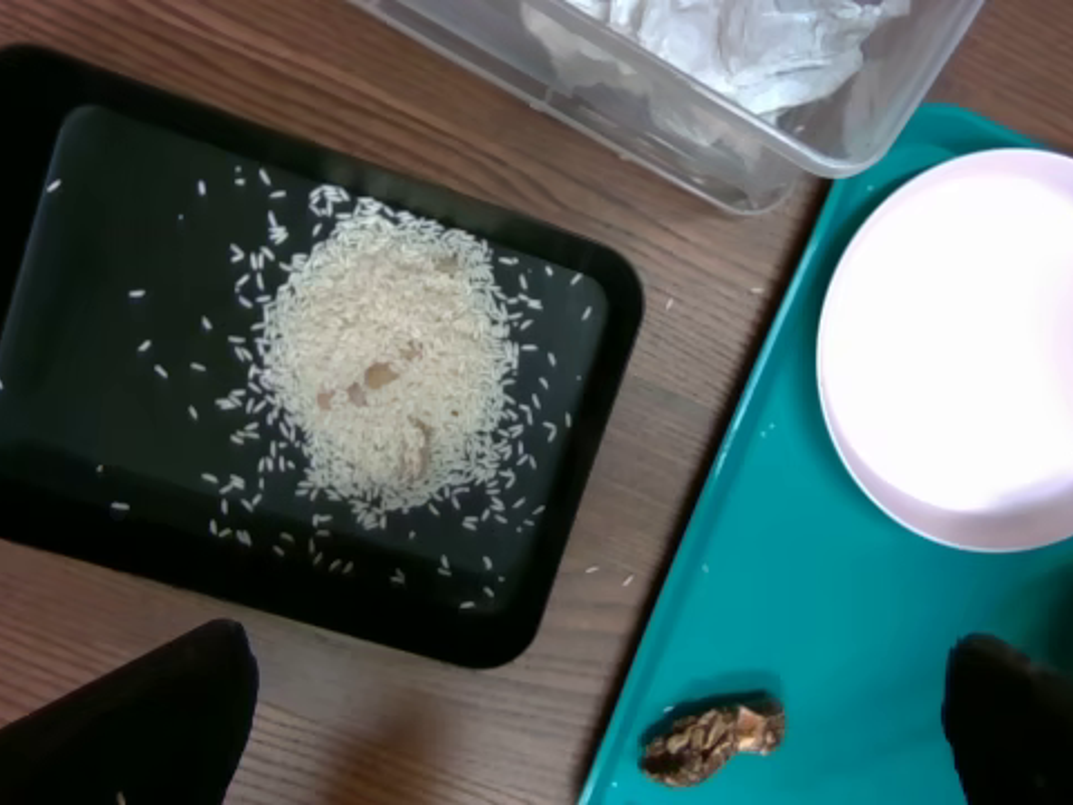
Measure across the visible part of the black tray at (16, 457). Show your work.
Actual size ~ 20.1 cm
Edges: (175, 583), (320, 148)
Size in pixels = sqrt((320 - 175)**2 + (583 - 148)**2) = 459 px
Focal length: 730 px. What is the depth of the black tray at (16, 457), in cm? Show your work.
Depth = focal length * actual size / size in pixels = 730 * 20.1 / 459 = 32.0 cm
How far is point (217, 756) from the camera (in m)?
0.087
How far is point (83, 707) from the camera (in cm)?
6.8
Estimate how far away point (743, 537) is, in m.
0.351
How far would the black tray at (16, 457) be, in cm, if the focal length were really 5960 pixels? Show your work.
Depth = focal length * actual size / size in pixels = 5960 * 20.1 / 459 = 261.0 cm
